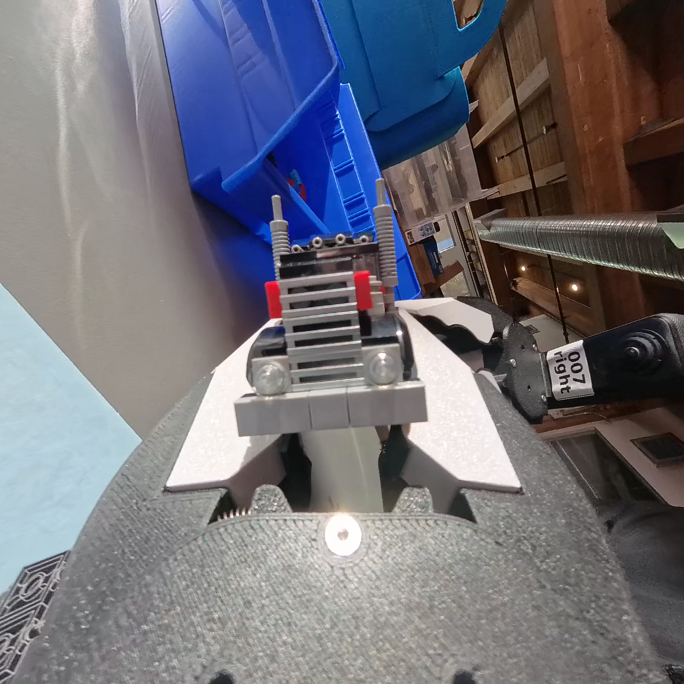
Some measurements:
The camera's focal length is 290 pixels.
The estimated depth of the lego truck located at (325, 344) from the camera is 6.8 cm.
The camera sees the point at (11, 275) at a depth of 8.1 cm.
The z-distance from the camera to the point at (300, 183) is 35.4 cm.
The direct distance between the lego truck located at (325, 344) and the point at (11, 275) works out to 9.2 cm.
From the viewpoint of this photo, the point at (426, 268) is 160.9 cm away.
